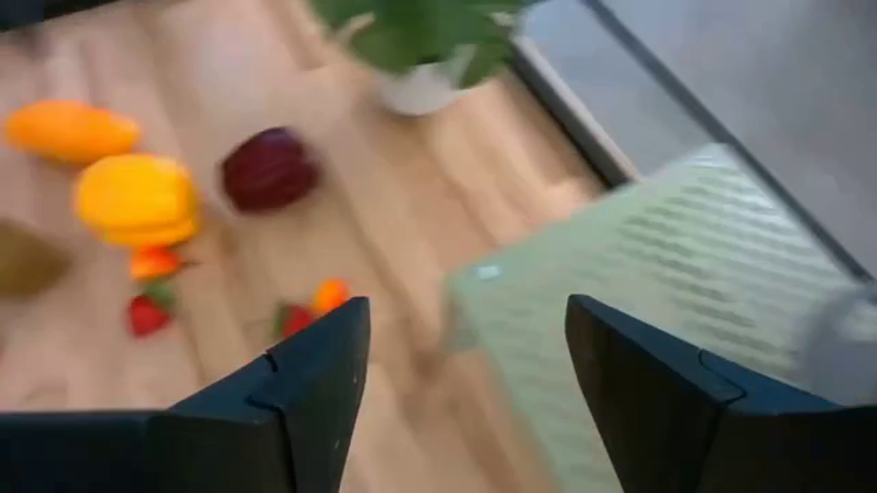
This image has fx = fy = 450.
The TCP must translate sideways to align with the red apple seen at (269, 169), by 0.149 meters to the left.
